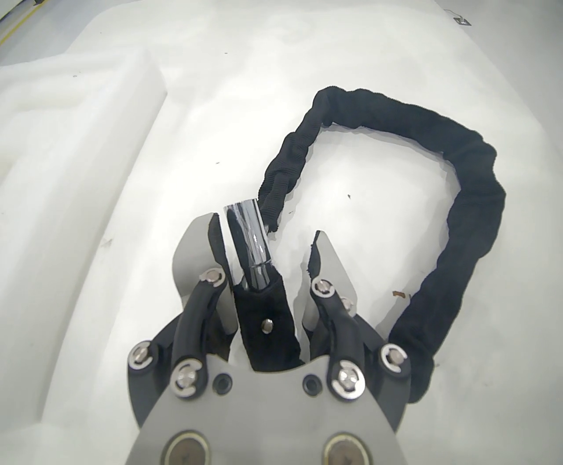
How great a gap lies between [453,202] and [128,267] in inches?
9.21

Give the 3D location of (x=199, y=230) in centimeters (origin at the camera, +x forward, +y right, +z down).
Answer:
(9.5, -3.2, -0.3)

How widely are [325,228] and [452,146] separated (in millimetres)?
123

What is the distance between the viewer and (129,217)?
16.1 cm

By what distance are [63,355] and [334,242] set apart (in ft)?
0.629

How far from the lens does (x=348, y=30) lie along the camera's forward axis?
0.262m

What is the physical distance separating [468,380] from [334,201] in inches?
5.32

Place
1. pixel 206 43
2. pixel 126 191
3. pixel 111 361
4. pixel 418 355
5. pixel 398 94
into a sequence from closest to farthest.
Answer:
pixel 418 355, pixel 111 361, pixel 126 191, pixel 398 94, pixel 206 43

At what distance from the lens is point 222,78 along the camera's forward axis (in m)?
0.228

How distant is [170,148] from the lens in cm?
18.8

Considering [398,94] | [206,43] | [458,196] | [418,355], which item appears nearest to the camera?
[418,355]

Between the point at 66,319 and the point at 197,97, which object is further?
the point at 197,97

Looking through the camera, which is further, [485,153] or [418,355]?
[485,153]

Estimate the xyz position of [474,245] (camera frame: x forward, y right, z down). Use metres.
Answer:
(0.119, 0.123, 0.005)

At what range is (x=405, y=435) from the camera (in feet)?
0.330

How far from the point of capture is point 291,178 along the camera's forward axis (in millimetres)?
148

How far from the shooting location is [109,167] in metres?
0.158

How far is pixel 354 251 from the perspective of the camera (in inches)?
5.59

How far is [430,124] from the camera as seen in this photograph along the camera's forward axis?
160mm

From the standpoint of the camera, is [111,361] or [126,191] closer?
[111,361]

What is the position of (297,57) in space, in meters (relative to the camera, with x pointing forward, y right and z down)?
(0.239, 0.034, -0.211)

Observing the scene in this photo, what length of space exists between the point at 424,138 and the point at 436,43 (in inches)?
8.30

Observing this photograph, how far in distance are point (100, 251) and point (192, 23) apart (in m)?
0.349
